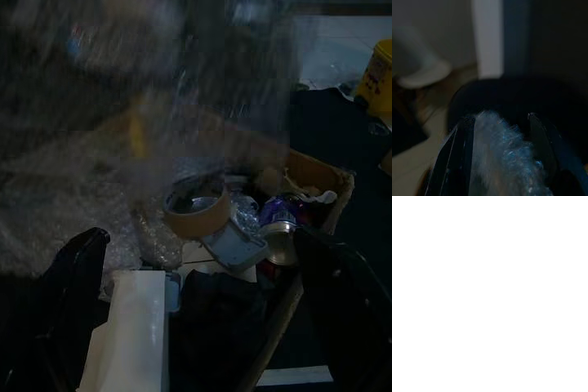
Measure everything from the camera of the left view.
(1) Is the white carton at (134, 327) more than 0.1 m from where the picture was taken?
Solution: yes
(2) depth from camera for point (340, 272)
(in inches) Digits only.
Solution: 3.4
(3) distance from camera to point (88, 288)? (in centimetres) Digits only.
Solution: 9.2
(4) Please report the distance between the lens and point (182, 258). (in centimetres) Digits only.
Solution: 35.0
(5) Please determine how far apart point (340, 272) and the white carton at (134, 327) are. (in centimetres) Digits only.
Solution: 18.9
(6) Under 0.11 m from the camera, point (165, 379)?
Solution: no
